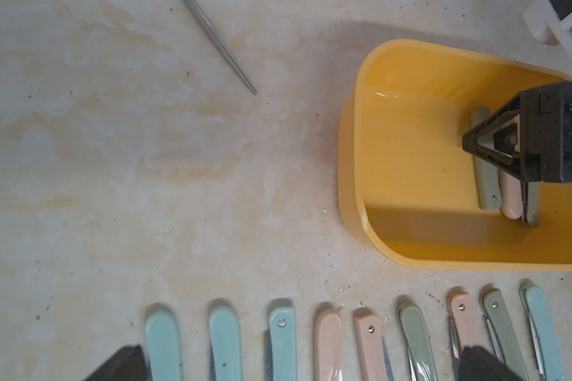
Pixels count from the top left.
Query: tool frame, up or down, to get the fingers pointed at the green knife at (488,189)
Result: down
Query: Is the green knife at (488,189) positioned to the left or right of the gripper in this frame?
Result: right
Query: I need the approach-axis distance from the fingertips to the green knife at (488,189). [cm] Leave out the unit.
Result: 21.0
